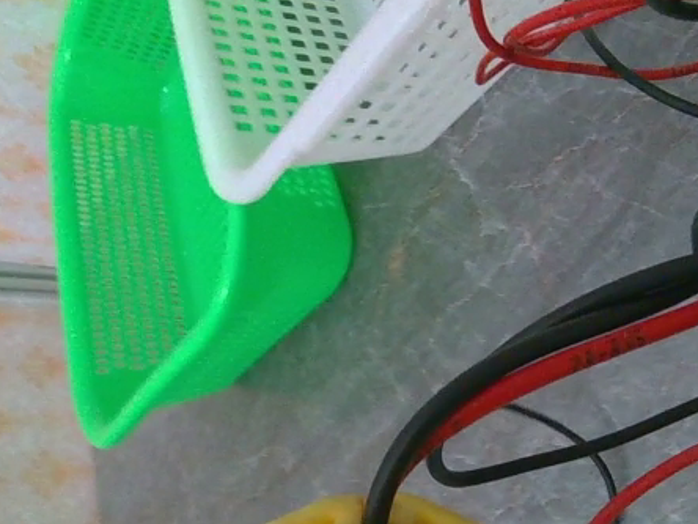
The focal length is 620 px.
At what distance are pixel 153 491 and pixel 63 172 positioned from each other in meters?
0.295

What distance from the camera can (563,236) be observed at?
253mm

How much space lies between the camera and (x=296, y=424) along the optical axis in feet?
1.286

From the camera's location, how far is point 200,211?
519 mm

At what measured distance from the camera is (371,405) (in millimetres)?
337

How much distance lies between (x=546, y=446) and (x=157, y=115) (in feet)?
1.573

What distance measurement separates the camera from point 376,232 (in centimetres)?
34.8

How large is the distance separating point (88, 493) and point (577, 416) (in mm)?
691

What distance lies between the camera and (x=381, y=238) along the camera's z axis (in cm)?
34.3

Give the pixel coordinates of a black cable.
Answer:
[546,339]

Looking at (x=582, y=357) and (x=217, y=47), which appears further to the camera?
(x=217, y=47)

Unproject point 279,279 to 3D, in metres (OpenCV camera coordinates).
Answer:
(-0.035, 0.009, 0.309)

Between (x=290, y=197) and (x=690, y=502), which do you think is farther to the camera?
(x=290, y=197)

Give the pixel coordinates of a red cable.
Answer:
(624, 345)

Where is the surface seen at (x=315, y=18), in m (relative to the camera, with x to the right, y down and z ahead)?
(-0.018, -0.136, 0.351)

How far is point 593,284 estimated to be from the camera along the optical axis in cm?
24.0

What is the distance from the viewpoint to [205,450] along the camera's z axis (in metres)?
0.488

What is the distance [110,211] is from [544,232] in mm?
388
